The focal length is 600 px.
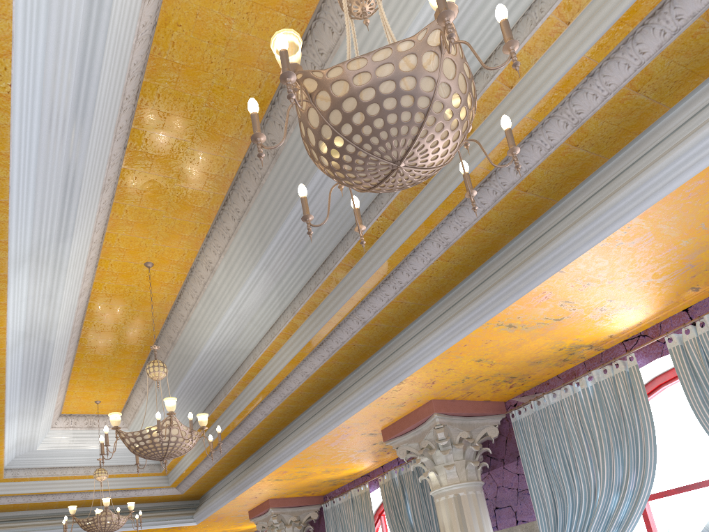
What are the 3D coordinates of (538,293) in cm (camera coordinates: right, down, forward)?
(134, 20, 445)

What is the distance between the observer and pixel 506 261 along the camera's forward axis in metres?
4.84

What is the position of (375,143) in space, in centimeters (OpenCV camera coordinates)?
(8, -43, 237)

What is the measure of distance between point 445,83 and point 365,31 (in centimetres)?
201

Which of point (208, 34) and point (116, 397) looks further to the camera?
point (116, 397)

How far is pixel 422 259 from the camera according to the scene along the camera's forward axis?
16.2ft

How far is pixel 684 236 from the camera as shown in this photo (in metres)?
4.10

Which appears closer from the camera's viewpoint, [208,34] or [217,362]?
[208,34]

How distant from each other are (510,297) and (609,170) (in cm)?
102

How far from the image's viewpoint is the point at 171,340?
7.44m

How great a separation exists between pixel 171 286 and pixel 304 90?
4.80 meters

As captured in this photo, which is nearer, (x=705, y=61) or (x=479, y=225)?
(x=705, y=61)

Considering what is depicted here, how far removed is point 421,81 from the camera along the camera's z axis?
229cm

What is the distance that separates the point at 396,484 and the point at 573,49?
6.19m

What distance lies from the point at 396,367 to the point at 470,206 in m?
1.74

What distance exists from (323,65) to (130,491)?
856cm

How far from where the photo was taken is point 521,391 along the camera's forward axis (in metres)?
6.51

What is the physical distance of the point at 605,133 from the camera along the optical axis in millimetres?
4000

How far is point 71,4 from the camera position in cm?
349

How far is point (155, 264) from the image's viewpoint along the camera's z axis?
6341 mm

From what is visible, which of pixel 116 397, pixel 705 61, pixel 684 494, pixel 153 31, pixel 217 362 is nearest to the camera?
pixel 705 61

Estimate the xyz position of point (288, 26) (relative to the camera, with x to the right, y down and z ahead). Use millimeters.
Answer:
(-430, -1493, 4423)

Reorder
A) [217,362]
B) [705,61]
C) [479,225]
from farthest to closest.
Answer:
[217,362], [479,225], [705,61]
